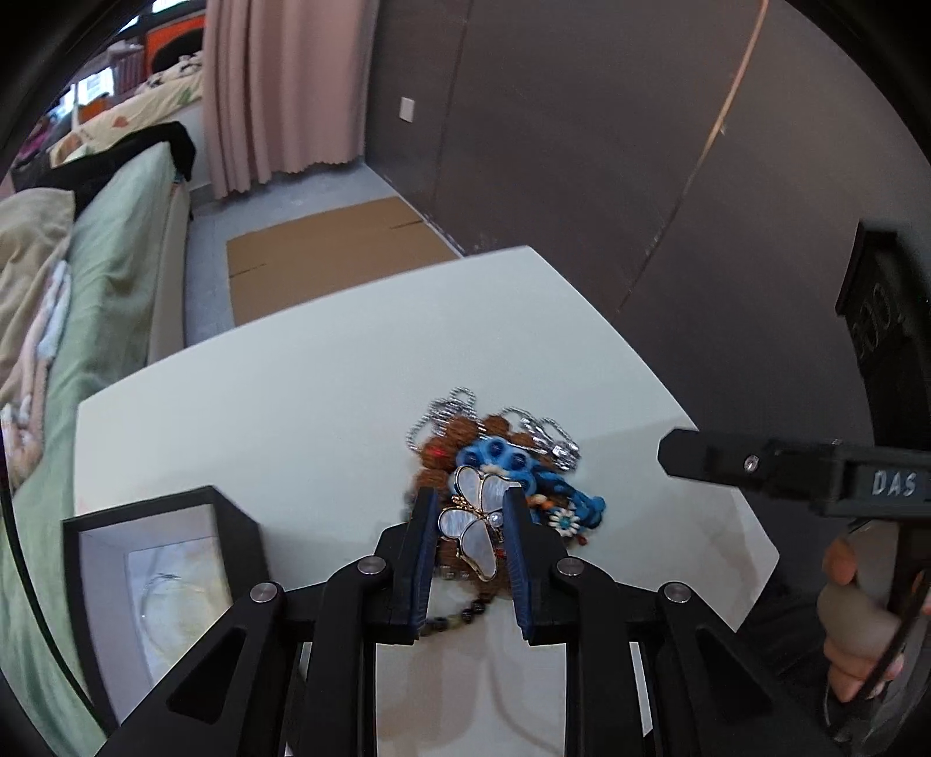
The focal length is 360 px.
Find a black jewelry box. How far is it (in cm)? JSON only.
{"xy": [224, 532], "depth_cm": 10.8}
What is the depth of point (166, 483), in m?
0.154
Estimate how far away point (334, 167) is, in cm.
133.4
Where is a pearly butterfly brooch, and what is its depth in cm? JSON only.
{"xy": [476, 508], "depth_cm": 12.8}
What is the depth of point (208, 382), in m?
0.195
